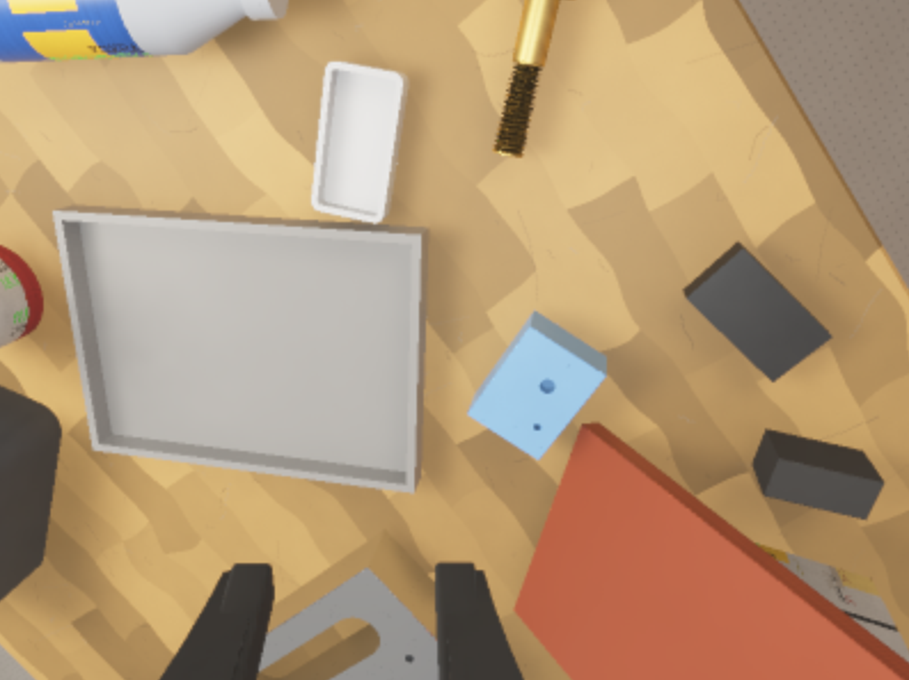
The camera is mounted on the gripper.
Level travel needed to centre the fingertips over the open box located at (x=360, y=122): 95 mm
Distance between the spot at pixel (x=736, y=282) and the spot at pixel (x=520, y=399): 119 mm
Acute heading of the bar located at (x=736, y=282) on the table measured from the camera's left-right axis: 42°
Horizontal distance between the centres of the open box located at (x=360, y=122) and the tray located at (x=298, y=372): 137 mm
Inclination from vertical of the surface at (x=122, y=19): 61°
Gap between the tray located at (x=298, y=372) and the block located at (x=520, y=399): 30 mm
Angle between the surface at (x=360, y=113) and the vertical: 90°
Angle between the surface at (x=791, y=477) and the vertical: 89°
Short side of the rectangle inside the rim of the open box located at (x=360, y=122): 33 mm
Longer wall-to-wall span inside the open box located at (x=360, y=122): 67 mm
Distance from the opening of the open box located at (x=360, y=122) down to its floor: 10 mm
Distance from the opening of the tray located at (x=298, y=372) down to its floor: 15 mm
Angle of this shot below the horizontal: 69°
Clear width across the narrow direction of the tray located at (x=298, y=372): 143 mm
